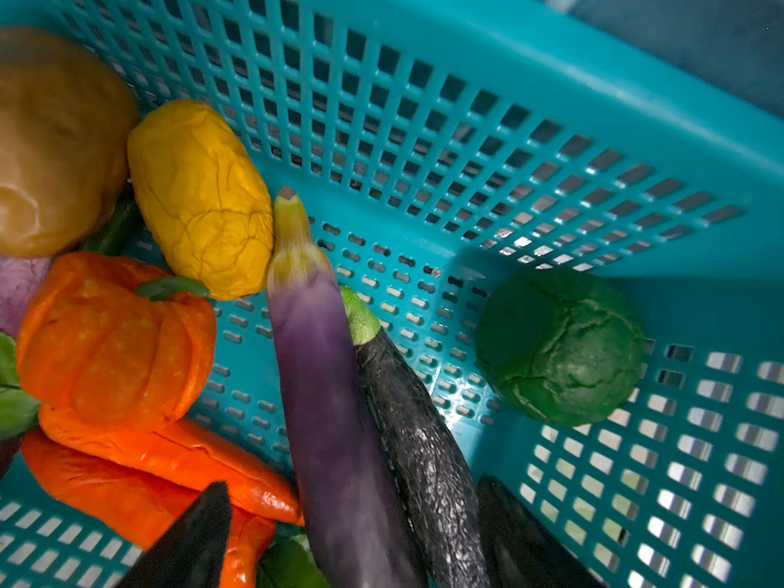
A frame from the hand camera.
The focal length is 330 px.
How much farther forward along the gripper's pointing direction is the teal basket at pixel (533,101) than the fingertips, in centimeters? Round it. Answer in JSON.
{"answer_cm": 4}
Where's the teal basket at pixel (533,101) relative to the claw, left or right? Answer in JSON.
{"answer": "right"}
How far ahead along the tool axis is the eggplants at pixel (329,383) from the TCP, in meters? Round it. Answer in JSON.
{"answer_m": 0.05}
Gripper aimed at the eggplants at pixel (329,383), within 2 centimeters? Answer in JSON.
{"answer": true}
